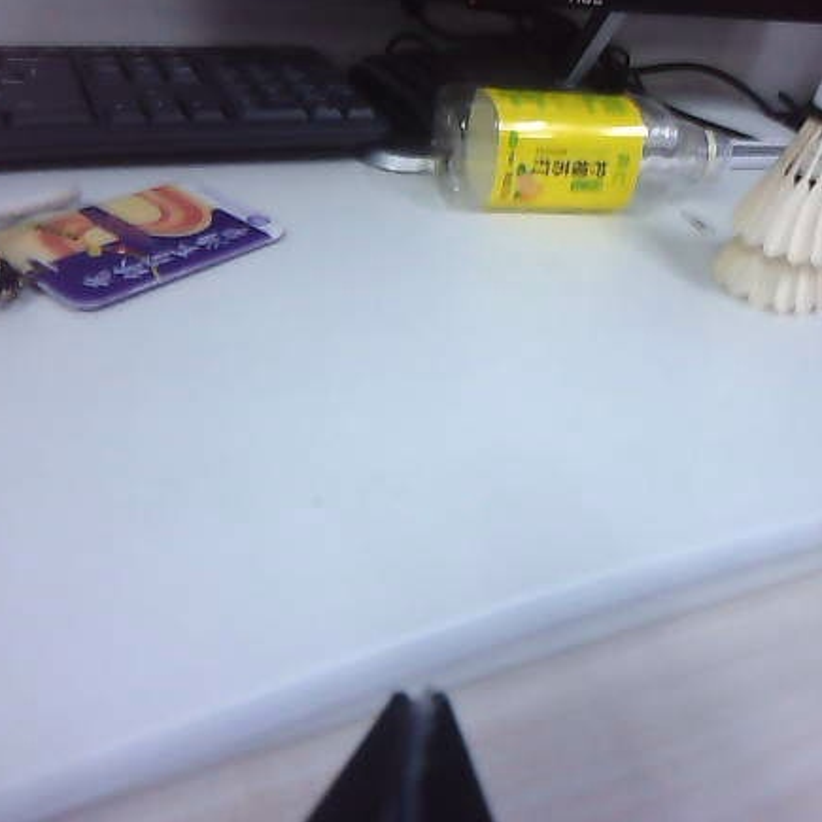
* **the bottle at (518,150) grasp width (cm):** 6.2
* **the bottle at (518,150) maximum length (cm):** 17.4
* **line length the bottle at (518,150) to the yellow label at (569,154) (cm):** 2.9
